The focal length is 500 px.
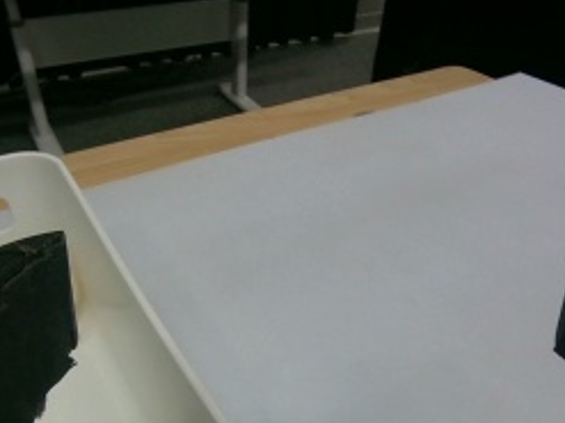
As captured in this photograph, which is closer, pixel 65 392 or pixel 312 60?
pixel 65 392

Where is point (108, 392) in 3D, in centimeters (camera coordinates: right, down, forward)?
(-8.9, 9.3, 24.8)

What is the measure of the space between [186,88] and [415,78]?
5.075 feet

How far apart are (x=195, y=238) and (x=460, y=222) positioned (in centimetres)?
20.6

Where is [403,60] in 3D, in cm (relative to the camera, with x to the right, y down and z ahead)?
(37.7, -46.9, 158.0)

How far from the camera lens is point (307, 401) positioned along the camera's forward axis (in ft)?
0.841

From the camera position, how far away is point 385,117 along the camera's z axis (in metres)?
0.541

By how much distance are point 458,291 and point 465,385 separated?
0.076 meters

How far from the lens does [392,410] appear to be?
255 mm

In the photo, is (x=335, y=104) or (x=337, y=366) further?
(x=335, y=104)

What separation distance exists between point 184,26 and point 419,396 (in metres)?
1.707

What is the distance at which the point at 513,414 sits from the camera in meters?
0.258

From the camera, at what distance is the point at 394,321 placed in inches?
12.05

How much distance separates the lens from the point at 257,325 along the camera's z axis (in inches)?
11.60

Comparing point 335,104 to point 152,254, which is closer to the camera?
point 152,254

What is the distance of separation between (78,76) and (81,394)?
203.5 centimetres

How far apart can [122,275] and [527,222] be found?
1.092 feet

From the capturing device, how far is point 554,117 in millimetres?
567

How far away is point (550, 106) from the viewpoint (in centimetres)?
59.4

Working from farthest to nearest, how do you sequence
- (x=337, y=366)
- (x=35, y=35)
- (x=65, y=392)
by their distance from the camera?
(x=35, y=35) → (x=337, y=366) → (x=65, y=392)

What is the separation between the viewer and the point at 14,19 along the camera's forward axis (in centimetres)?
140.8

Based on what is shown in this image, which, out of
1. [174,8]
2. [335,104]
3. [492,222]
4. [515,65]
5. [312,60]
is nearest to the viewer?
[492,222]

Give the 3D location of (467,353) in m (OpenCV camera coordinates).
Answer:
(0.109, 0.083, 0.289)
